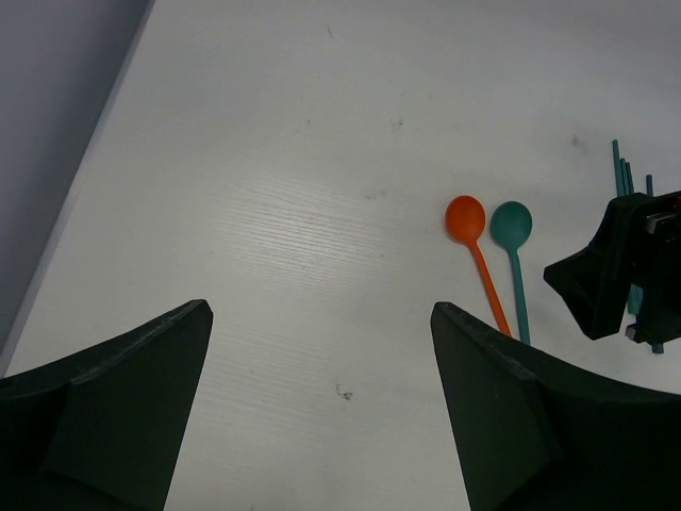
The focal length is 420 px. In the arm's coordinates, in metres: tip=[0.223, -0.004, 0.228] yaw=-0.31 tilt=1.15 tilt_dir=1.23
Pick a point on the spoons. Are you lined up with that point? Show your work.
Spoons: pixel (466, 218)
Spot straight below the gripper: (312, 347)
Offset right in the picture ≈ 0.140 m
Offset up in the picture ≈ 0.117 m
Picture right, in the arm's axes = (cos(yaw), sin(yaw)) = (cos(-0.31), sin(-0.31)) = (0.952, -0.305)
Picture up, in the arm's axes = (-sin(yaw), cos(yaw)) = (0.305, 0.952)
Move = offset right * picture right + offset up * picture up = 0.140 * (0.952, -0.305) + 0.117 * (0.305, 0.952) = (0.169, 0.069) m
New position = tip + move = (0.223, -0.004) + (0.169, 0.069) = (0.392, 0.065) m
Length of the move = sqrt(0.169^2 + 0.069^2) = 0.183 m
Lined up (within 0.02 m)? 0.183 >= 0.02, so no
